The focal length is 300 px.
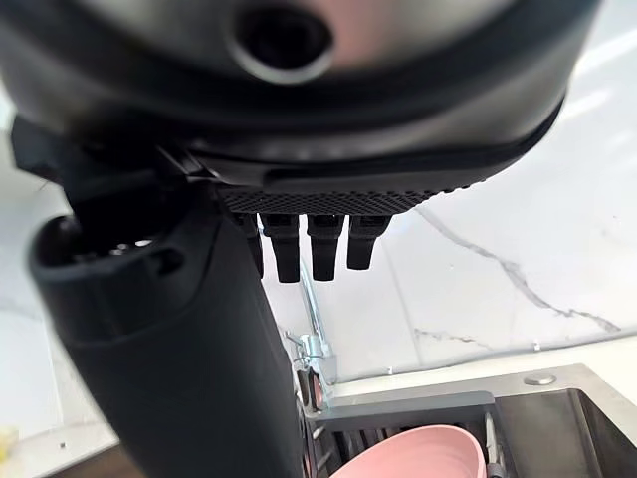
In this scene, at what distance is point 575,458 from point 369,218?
1.111 feet

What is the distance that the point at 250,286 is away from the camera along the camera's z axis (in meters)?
0.064

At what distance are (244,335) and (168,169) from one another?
3.5cm

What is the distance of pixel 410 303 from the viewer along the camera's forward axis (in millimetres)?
516

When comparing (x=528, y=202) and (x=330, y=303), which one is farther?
(x=330, y=303)

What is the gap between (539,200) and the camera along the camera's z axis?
0.425m

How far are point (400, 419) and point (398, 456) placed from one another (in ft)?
0.181

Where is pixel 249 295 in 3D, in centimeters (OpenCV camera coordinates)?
(-1.4, 1.0, 6.3)

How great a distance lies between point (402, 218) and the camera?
20.28 inches

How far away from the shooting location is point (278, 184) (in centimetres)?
6.1

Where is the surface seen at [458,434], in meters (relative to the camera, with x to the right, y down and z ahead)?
(0.134, 0.176, 0.285)

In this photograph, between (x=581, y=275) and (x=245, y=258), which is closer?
(x=245, y=258)

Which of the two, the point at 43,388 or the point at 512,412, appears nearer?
the point at 512,412

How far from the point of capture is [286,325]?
648 mm

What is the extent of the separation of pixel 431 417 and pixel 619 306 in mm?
296

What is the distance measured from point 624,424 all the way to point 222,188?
0.348m

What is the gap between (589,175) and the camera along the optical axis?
0.398 m

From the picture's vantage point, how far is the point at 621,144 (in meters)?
0.380

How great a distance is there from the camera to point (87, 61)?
40mm

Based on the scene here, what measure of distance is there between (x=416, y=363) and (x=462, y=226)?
0.245m

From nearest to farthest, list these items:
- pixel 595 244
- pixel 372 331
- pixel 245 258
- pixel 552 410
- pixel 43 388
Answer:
1. pixel 245 258
2. pixel 552 410
3. pixel 595 244
4. pixel 372 331
5. pixel 43 388

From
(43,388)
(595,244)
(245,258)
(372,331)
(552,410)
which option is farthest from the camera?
(43,388)

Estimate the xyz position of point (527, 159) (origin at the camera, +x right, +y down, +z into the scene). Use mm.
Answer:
(301, -130, 430)
